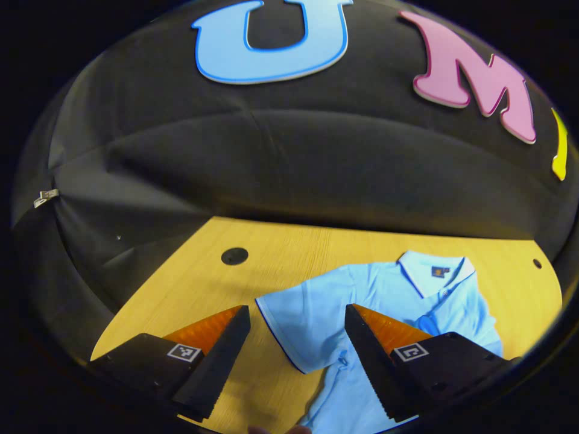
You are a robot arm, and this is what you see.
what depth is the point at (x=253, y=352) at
7.1 inches
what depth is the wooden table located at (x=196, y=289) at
10.7 inches
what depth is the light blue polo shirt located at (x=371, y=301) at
9.7 inches
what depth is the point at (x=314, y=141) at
10.4 inches
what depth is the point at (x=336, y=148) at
10.4 inches
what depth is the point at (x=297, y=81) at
7.9 inches
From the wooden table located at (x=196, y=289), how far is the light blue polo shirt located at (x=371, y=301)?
10.9 inches
